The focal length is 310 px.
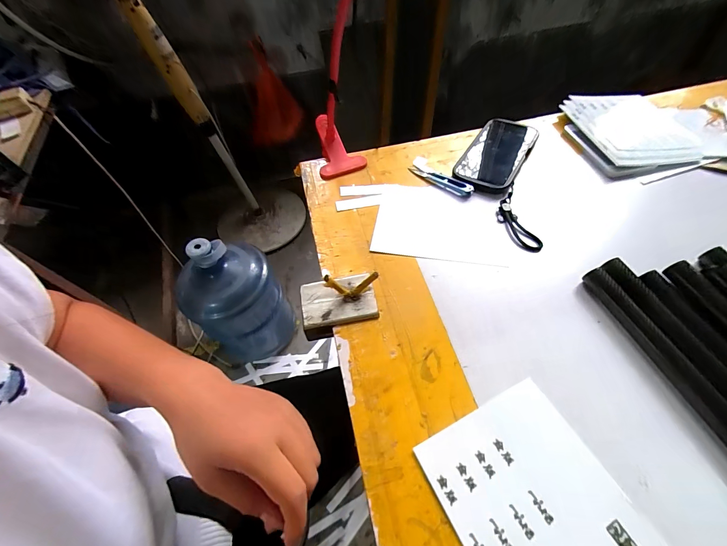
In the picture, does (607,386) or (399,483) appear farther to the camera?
(607,386)

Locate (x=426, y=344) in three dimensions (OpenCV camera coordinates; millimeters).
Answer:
(64, 73, 315)

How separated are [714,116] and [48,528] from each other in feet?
2.911

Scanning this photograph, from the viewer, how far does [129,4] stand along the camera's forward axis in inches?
30.38

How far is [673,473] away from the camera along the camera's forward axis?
0.801ft

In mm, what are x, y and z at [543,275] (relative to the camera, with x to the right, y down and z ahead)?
(204, 3, 354)

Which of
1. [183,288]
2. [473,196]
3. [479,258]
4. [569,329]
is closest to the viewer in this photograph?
[569,329]

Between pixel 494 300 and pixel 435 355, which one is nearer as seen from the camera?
pixel 435 355

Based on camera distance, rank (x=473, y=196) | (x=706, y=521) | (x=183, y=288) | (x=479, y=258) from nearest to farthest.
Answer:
(x=706, y=521), (x=479, y=258), (x=473, y=196), (x=183, y=288)

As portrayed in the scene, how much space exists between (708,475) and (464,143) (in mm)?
458

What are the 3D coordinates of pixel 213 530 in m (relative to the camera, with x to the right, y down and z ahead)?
(-0.152, 0.261, 0.317)

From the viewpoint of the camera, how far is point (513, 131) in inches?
19.41

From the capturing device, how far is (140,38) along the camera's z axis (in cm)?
82.6

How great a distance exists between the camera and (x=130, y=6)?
0.775m

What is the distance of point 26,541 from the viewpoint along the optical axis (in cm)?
17.8

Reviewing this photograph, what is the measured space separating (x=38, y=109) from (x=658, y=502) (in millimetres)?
1144

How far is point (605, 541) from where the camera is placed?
225 millimetres

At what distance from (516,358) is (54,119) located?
3.376ft

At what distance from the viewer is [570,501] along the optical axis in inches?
9.43

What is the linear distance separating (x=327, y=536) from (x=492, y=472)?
0.749 metres

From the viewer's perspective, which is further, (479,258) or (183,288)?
(183,288)

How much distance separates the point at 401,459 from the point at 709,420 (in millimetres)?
271

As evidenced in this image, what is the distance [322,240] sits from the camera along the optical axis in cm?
40.0
